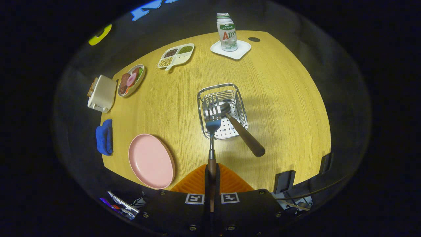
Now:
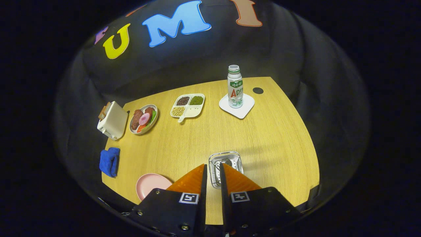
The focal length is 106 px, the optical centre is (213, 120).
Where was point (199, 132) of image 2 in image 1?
[189, 76]
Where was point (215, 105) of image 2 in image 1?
[206, 50]
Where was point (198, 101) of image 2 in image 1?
[187, 49]
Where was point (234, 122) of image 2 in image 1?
[228, 63]
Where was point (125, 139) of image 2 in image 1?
[116, 107]
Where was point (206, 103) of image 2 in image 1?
[196, 50]
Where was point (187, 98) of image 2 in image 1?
[175, 49]
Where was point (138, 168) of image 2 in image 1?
[129, 133]
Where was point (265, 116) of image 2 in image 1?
[265, 59]
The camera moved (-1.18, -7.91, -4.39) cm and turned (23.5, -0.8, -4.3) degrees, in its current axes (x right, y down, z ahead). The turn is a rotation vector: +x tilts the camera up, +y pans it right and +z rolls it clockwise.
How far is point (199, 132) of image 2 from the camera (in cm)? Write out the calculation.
Same point in image 1: (189, 76)
Lens distortion: too large to triangulate
Estimated depth ≈ 39.2 cm
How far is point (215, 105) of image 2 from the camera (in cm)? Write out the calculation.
Same point in image 1: (206, 50)
Lens distortion: too large to triangulate
Estimated depth ≈ 46.6 cm
